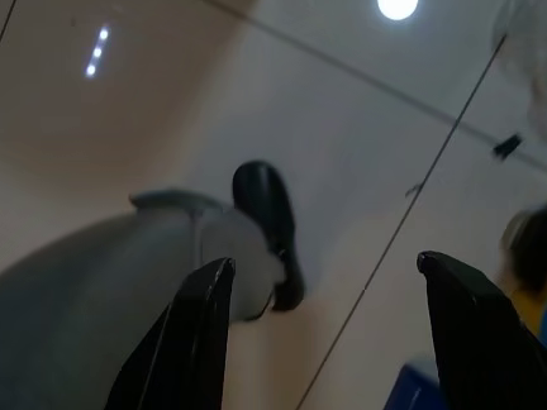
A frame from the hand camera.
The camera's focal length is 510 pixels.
> What is the distance between the camera and the spot at pixel (471, 143)?
Around 608mm
> The spot at pixel (503, 70) is how far from the camera?
Around 577mm
> What's the depth to the spot at pixel (510, 251)?
Around 623mm
> Looking at this photo, what's the depth of the spot at pixel (193, 108)?
Around 648mm
> What's the camera depth reading for the spot at pixel (370, 237)?
Around 649mm
> distance camera the spot at pixel (307, 396)
Around 698mm
> I want to know how far the spot at pixel (310, 163) is from the camera.
Around 639mm
